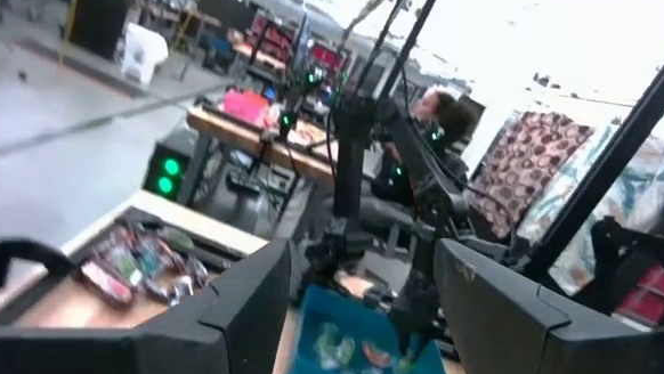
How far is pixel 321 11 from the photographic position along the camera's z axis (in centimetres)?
535.2

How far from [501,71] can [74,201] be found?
15.816 ft

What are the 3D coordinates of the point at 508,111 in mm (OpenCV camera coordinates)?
(2300, -990, 4816)

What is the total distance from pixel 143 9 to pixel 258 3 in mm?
1636

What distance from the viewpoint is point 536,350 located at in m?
0.063

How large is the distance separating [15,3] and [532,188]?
6665 millimetres

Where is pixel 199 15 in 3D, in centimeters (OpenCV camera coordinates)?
(-198.1, -255.6, 551.7)

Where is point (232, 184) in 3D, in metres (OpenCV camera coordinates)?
(-0.753, -0.021, 2.789)

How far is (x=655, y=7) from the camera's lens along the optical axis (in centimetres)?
337.4

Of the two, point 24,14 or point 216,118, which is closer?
point 216,118

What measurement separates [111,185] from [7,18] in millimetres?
3962

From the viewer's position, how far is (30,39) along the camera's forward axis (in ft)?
14.296

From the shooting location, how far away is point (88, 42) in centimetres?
474.8

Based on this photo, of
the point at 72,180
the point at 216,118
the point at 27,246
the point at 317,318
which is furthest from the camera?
the point at 72,180

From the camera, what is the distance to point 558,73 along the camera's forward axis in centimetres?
436.2

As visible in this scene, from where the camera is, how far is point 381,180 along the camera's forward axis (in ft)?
6.604

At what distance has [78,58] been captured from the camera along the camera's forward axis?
4.580 meters

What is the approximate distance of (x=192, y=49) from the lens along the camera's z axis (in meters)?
5.719

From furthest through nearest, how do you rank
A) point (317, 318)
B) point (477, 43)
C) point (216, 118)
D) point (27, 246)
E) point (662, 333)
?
point (477, 43), point (216, 118), point (317, 318), point (27, 246), point (662, 333)

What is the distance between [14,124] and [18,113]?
24.2cm

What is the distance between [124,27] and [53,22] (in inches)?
46.78

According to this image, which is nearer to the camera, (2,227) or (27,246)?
(27,246)

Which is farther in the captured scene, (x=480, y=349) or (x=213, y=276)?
(x=213, y=276)
